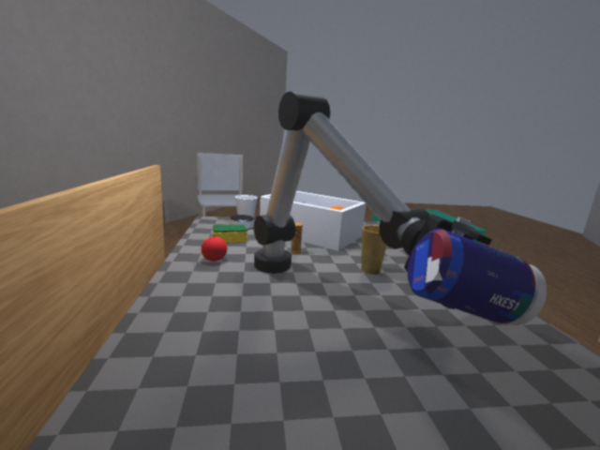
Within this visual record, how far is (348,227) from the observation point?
97.1 centimetres

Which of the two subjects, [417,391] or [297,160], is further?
[297,160]

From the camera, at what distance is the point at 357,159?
59.1cm

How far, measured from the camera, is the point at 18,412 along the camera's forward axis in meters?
0.478

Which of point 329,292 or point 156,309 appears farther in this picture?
point 329,292

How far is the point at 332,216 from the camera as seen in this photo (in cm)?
92.5

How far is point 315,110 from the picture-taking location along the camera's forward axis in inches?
23.52

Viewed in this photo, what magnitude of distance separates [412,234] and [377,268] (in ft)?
0.979

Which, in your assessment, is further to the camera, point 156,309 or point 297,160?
point 297,160

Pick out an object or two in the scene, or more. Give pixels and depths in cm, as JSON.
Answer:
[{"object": "jar", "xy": [475, 278], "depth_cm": 33.7}, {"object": "sponge", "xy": [231, 232], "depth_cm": 92.9}, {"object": "cup", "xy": [246, 204], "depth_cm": 115.6}]

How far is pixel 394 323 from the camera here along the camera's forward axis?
0.574 m

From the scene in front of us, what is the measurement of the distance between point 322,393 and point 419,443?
0.395 feet

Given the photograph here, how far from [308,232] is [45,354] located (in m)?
0.671

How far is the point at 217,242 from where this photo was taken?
776mm

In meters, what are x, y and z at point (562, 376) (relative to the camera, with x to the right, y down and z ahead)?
(0.392, 0.226, 0.467)

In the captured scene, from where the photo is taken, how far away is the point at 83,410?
1.172 ft

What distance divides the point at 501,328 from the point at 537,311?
0.896ft

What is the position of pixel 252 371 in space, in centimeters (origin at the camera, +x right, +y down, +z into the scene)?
(-6.5, 20.3, 43.3)
